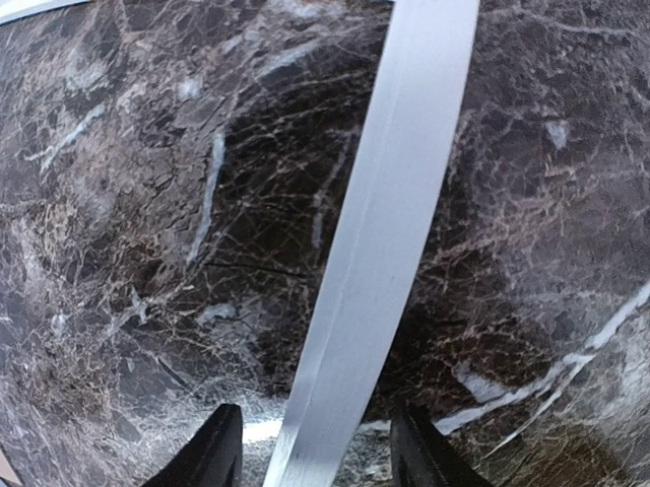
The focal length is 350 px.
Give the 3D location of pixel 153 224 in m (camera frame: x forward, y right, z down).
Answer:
(0.107, -0.053, -0.006)

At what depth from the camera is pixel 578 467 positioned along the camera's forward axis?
83 mm

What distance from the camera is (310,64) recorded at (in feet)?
0.30

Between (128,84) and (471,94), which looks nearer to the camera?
(471,94)

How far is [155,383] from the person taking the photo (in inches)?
4.51

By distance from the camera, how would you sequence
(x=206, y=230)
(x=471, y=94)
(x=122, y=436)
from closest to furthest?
1. (x=471, y=94)
2. (x=206, y=230)
3. (x=122, y=436)

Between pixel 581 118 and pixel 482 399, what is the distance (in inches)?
3.45

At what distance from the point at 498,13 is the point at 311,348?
113 millimetres

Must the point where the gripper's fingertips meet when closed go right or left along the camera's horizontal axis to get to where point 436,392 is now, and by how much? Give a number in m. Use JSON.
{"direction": "right", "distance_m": 0.035}

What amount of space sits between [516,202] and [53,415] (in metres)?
0.23

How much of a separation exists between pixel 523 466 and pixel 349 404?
0.226ft

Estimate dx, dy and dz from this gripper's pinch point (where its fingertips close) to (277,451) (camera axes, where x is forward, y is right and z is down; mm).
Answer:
(11, -13, 20)

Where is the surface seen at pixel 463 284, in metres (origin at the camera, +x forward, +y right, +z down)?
(0.088, 0.040, 0.011)

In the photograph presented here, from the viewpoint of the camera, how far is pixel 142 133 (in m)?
0.10

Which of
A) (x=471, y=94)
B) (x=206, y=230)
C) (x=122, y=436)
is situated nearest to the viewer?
(x=471, y=94)

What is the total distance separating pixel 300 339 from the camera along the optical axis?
0.10 meters

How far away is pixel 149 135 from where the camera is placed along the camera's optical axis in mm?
104

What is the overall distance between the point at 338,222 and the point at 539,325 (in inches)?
2.58

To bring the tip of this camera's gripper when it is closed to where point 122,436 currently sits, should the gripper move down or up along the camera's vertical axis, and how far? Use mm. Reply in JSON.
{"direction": "down", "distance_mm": 36}

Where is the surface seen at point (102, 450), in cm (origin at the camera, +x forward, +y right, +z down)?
(13.1, -10.8, 10.4)

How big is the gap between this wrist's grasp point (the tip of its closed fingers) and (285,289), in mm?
40

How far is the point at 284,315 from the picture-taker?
0.10m

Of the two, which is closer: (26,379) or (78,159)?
(78,159)

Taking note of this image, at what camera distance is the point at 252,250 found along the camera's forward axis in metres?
0.10

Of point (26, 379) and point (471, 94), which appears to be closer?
point (471, 94)

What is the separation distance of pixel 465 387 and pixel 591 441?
60 mm

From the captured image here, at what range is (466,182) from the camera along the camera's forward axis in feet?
0.28
